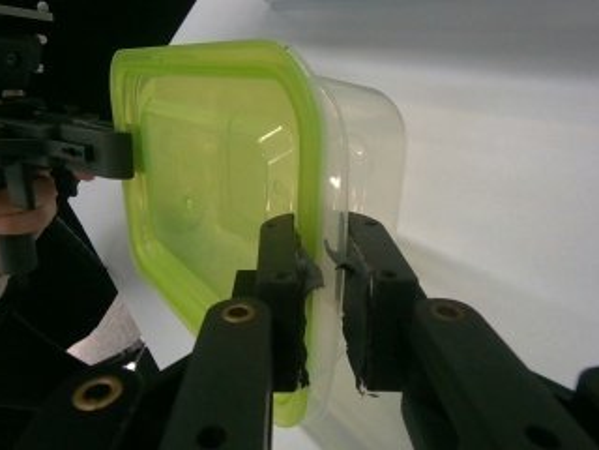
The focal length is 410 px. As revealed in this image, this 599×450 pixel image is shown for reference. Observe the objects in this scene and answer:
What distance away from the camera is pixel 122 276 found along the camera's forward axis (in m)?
0.358

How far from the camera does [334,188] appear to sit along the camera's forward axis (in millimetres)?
92

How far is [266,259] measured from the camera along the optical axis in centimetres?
8.3

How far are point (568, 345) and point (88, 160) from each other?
0.221m

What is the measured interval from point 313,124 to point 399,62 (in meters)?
0.191

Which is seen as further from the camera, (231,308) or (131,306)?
(131,306)

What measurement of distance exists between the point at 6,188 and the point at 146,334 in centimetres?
13.7

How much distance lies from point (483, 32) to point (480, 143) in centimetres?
7.0

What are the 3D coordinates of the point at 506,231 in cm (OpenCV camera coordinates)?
(8.8, 0.3, 17.6)

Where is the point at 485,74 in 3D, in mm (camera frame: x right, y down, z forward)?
(96, -78, 213)

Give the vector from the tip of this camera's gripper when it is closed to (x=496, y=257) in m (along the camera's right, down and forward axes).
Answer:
(0.078, 0.007, 0.061)

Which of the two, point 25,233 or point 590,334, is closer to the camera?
point 590,334

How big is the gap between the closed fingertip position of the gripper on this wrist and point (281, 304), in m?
0.039

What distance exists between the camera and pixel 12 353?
410 millimetres

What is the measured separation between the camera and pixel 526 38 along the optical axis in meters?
0.205

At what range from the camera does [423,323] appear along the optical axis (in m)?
0.063

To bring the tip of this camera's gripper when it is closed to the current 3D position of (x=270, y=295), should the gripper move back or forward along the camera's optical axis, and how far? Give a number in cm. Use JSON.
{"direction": "back", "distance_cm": 3.8}

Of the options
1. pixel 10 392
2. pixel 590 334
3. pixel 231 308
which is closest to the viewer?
pixel 231 308

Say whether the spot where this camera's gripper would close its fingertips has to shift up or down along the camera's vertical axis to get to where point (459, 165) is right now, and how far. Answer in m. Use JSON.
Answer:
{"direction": "up", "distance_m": 0.035}

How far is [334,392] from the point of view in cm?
19.4

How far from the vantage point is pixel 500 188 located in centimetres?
18.4

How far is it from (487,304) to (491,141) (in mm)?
78

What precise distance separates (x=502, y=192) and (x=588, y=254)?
42 mm

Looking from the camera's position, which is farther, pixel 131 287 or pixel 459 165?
pixel 131 287

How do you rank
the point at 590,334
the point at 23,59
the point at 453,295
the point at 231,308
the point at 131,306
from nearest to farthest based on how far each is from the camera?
the point at 231,308, the point at 590,334, the point at 453,295, the point at 23,59, the point at 131,306

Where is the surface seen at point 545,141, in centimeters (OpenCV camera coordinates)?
(10.7, -3.6, 18.0)

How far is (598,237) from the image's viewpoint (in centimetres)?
15.4
